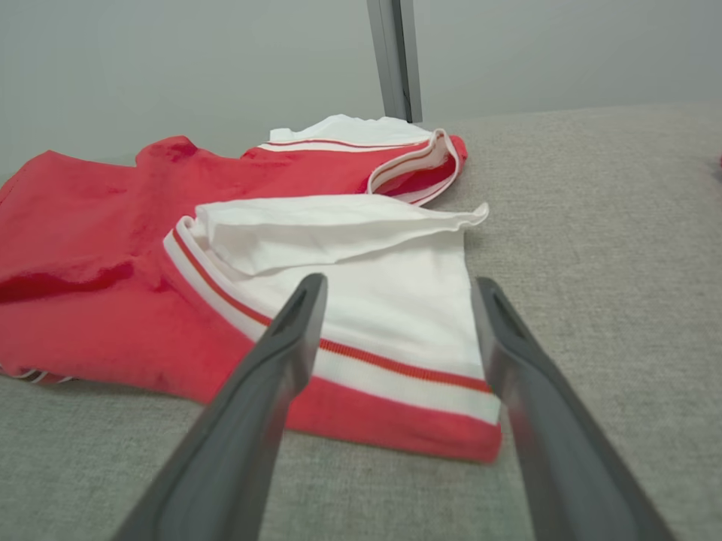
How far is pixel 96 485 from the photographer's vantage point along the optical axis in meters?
0.135

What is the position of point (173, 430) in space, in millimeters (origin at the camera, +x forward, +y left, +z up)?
(142, 68, -59)

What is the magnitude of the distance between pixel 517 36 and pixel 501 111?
0.108 meters

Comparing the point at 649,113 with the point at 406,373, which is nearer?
the point at 406,373

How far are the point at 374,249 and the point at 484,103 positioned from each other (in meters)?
0.526

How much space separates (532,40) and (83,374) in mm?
625

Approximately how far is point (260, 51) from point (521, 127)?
0.493m

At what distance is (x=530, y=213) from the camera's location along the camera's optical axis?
0.626 feet

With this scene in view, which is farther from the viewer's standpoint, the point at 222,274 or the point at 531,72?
the point at 531,72

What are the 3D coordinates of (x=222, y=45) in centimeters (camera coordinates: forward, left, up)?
(61.2, 22.3, 36.5)

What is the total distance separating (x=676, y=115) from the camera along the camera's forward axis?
261 millimetres

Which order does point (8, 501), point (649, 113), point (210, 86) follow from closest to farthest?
point (8, 501), point (649, 113), point (210, 86)

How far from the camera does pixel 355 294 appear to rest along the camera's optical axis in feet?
0.486

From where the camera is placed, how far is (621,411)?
0.363 ft

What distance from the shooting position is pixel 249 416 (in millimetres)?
69

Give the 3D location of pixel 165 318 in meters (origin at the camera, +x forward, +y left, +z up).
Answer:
(0.165, 0.082, -0.020)

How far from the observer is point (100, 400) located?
158 mm

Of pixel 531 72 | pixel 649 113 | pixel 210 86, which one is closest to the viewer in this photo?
pixel 649 113

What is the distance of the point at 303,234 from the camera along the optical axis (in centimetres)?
16.1

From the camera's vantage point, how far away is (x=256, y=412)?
7.0cm

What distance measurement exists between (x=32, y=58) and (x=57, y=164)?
1.945ft

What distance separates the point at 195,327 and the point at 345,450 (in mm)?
81

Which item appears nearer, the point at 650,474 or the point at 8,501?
the point at 650,474
